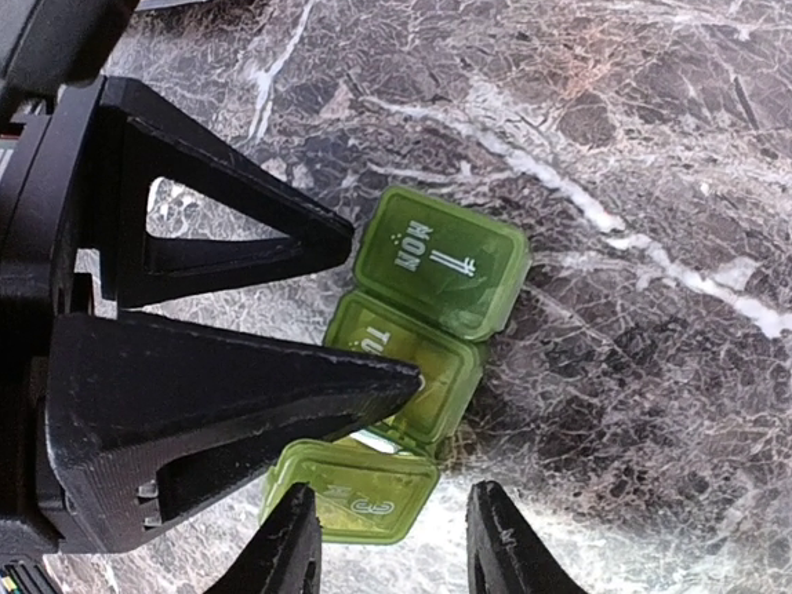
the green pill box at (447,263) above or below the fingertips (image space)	above
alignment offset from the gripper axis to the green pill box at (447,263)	right 1.2 centimeters, up 4.0 centimeters
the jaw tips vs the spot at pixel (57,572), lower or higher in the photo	higher
